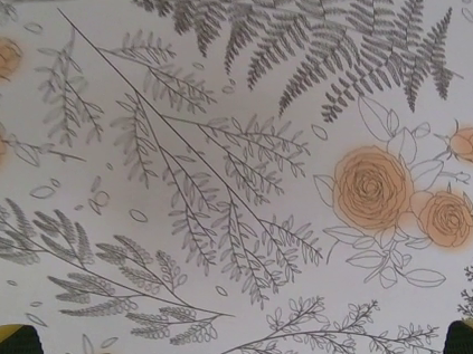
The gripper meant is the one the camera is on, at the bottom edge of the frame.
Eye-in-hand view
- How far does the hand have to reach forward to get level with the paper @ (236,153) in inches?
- 4.4 inches along the approach axis.
